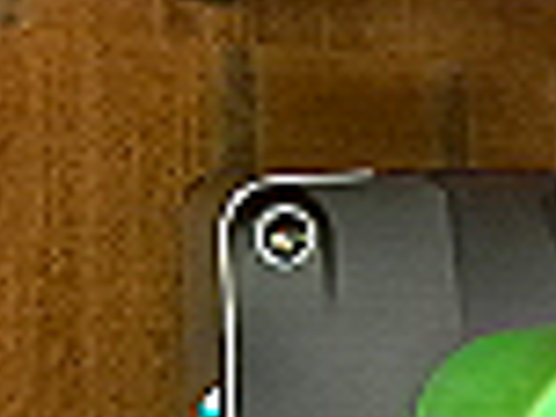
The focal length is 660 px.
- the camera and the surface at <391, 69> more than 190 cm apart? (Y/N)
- N
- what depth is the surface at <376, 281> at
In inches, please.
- 24.0 in
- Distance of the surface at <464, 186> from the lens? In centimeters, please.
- 70.3 cm
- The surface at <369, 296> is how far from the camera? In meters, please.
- 0.607 m
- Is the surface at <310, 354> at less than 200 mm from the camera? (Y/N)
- N
